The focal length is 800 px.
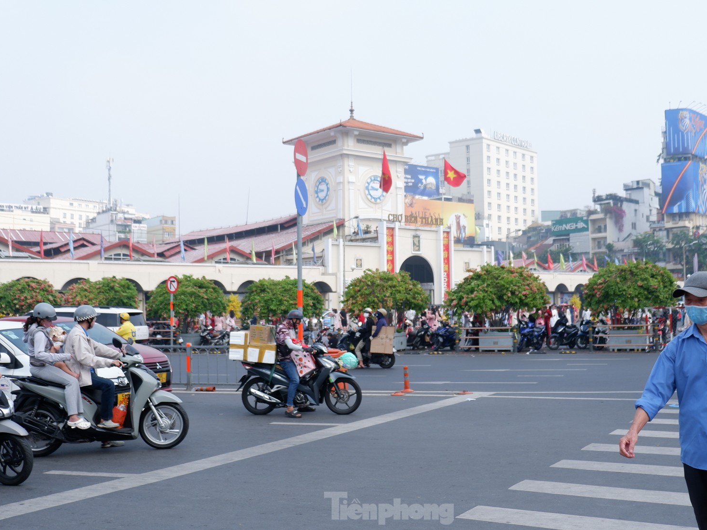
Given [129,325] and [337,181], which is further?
[337,181]

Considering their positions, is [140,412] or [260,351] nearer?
[140,412]

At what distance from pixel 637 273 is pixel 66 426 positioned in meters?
21.0

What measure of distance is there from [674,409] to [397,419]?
3920mm

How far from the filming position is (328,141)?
6929cm

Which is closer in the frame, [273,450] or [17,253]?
[273,450]

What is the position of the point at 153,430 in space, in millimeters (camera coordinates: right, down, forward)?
(-2177, 1801, 8833)

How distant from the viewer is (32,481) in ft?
23.7

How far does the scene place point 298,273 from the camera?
15767 mm

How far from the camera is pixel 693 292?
3.75m

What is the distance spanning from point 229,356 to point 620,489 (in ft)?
22.7

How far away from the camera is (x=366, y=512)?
576 cm

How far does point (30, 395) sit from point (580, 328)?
21232 mm

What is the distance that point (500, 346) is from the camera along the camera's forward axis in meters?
26.8

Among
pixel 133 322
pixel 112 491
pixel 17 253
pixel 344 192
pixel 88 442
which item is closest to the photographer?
pixel 112 491

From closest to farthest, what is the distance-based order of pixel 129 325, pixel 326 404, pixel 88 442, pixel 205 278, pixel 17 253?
pixel 88 442 → pixel 326 404 → pixel 129 325 → pixel 205 278 → pixel 17 253

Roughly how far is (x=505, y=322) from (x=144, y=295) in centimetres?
2507

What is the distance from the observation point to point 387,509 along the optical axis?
585 centimetres

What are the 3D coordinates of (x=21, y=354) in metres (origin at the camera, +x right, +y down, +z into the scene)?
(-4.16, 1.13, 10.22)

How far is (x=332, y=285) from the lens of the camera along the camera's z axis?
52395 millimetres

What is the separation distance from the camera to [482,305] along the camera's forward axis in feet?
86.6

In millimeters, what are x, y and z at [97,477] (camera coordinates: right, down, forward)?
(-2315, 1917, 7341)

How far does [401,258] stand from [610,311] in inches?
1158
